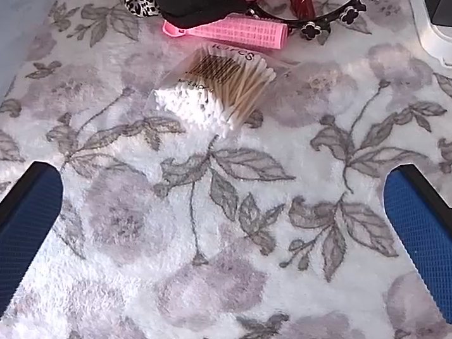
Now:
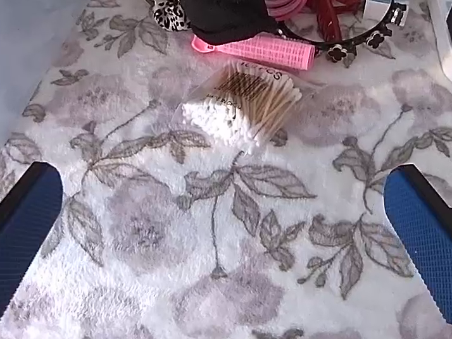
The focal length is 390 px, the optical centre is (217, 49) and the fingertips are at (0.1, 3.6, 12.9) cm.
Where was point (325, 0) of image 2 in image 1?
out of view
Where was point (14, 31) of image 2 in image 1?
out of view
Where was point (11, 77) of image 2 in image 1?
out of view
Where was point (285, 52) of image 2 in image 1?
[257, 32]
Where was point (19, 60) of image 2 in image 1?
out of view
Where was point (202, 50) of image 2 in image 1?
[173, 35]
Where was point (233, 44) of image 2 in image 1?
[204, 26]
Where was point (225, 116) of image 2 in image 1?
[197, 101]
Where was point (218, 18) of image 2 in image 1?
[184, 1]
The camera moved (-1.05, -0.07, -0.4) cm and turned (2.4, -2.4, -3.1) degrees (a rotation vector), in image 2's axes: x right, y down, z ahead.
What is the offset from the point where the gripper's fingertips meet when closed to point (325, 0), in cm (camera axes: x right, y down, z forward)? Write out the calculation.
Same point in image 1: out of view, so can't triangulate
Depth ≈ 34.5 cm
Right of the camera ≈ 9.9 cm
Down from the camera ≈ -4.4 cm
Offset = (right, down, depth) - fingertips = (9.9, -4.4, 34.5) - (0.1, 3.6, 12.9) = (9.8, -8.0, 21.6) cm
Between the fingers? no
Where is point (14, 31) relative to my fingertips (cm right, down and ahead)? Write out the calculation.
Same point in image 1: out of view, so can't triangulate
Depth ≈ 29.2 cm
Right of the camera ≈ -16.8 cm
Down from the camera ≈ -1.5 cm
Offset = (right, down, depth) - fingertips = (-16.8, -1.5, 29.2) - (0.1, 3.6, 12.9) = (-16.9, -5.1, 16.3) cm
Between the fingers? no
